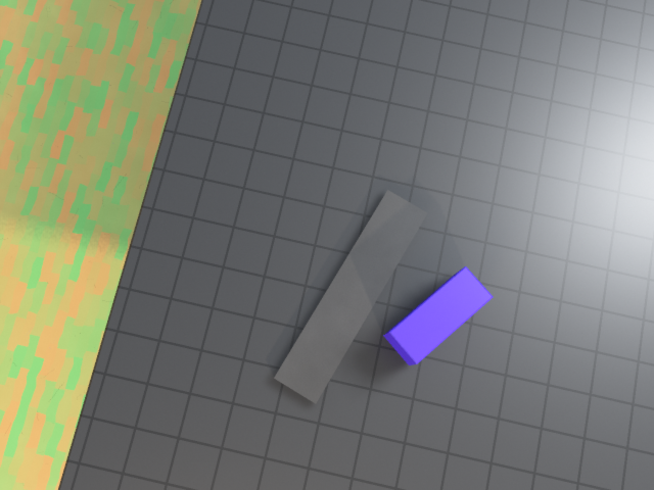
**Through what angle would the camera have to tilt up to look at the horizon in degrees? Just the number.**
78

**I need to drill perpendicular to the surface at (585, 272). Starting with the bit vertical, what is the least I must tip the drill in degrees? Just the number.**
0

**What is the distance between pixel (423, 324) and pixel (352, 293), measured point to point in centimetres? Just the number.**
6

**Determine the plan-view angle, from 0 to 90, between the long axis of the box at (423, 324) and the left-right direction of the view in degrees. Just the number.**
40

